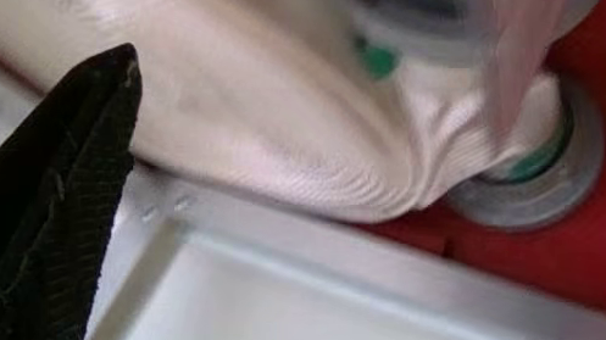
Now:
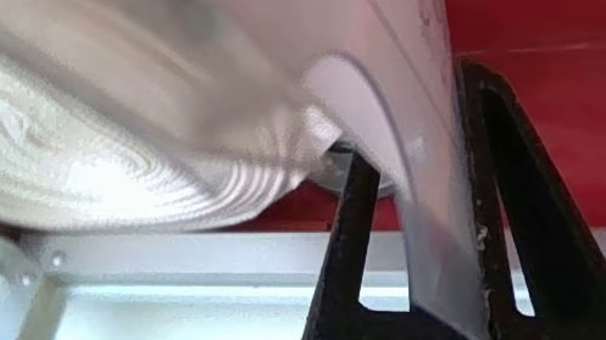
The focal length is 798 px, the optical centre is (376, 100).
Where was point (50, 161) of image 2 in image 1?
[198, 122]
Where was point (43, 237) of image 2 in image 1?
[174, 179]
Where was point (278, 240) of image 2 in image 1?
[393, 252]
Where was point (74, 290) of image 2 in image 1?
[191, 238]
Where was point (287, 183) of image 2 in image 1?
[420, 201]
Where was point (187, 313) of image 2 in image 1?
[289, 290]
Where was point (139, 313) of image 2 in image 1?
[245, 274]
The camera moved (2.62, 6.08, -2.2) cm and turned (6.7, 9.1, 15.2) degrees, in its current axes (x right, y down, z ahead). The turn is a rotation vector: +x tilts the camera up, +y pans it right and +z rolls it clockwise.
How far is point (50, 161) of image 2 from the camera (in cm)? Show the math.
In image 1: (198, 122)
Lens distortion: small
Corrected for the turn = (198, 122) rotated by (-6.7, -9.1, -15.2) degrees = (83, 285)
Disparity in y = 285 - 161 = 124 px
Pixels from centre = 285 - 100 = 185 px
Depth = (focal length * move down - pixels from centre * move ahead) / disparity = (798 * 6.08 - 185 * (-2.2)) / 124 = (4851.84 - (-407)) / 124 = 5258.84 / 124 = 42.4 cm
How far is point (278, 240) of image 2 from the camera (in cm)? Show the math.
In image 1: (393, 252)
Lens distortion: small
Corrected for the turn = (393, 252) rotated by (-6.7, -9.1, -15.2) degrees = (319, 358)
Disparity in y = 358 - 240 = 118 px
Pixels from centre = 358 - 100 = 258 px
Depth = (focal length * move down - pixels from centre * move ahead) / disparity = (798 * 6.08 - 258 * (-2.2)) / 118 = (4851.84 - (-567.6)) / 118 = 5419.44 / 118 = 45.9 cm
